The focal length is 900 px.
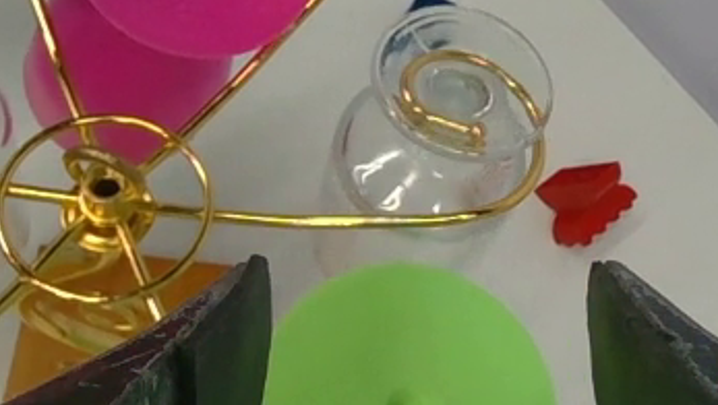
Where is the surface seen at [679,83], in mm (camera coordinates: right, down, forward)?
(277, -102, 744)

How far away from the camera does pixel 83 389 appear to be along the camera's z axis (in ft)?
0.311

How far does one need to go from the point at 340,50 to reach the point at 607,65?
22.4 centimetres

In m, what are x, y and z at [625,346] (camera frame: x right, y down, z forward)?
(0.035, 0.019, 0.116)

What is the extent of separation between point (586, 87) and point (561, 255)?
0.153 metres

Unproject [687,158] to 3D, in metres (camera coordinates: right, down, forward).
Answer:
(0.266, -0.036, 0.697)

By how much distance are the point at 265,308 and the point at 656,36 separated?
676 millimetres

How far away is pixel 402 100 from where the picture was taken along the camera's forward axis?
10.74 inches

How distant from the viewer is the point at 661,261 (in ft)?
2.140

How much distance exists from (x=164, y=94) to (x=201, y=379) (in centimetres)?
25.9

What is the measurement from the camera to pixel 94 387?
0.095m

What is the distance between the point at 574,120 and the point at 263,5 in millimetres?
462

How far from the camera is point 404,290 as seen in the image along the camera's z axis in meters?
0.227

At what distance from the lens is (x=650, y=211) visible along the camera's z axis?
67.0 cm

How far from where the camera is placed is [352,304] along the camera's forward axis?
0.223 m

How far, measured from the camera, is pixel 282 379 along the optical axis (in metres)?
0.214

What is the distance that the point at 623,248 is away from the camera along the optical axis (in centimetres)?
65.1
